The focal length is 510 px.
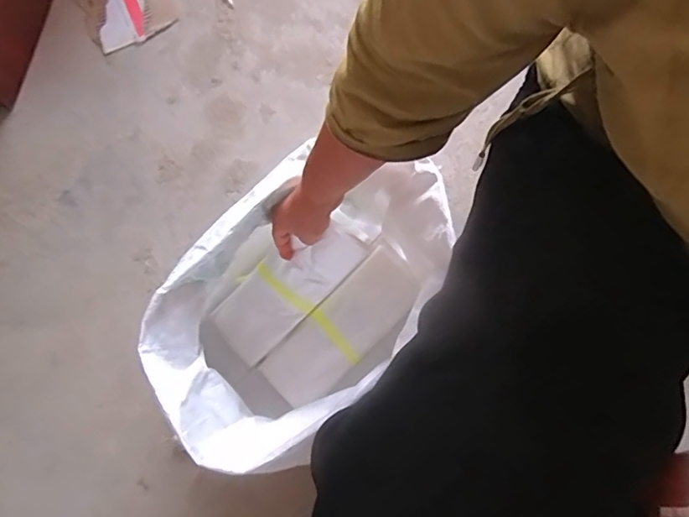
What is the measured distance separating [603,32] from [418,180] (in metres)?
0.41

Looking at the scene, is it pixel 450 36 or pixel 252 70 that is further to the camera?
pixel 252 70

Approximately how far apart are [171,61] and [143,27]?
9.3 centimetres

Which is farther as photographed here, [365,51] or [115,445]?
[115,445]

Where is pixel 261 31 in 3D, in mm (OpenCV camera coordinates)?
(-153, -420, 954)

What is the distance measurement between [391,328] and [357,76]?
0.47 m

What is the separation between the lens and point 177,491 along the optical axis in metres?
0.77

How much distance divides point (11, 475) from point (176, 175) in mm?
528

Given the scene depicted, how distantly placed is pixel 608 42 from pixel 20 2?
1038mm

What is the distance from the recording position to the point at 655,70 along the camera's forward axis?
22.3cm

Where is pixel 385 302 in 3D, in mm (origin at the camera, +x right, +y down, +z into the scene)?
(64, 69, 810)

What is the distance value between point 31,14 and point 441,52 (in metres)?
0.94

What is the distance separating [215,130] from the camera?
2.985 ft

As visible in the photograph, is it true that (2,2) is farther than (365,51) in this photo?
Yes

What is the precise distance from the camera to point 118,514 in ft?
2.50

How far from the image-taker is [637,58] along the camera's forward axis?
0.736 ft

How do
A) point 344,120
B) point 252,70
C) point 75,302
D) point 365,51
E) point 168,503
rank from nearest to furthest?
point 365,51 → point 344,120 → point 168,503 → point 75,302 → point 252,70

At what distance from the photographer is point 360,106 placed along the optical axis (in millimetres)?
432

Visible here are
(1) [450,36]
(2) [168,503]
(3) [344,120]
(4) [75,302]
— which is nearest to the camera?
(1) [450,36]

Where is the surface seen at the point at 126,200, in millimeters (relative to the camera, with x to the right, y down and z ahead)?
(-369, -99, 874)

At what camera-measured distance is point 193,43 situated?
3.132 ft

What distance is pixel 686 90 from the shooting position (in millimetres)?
218

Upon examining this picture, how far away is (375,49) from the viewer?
375 mm
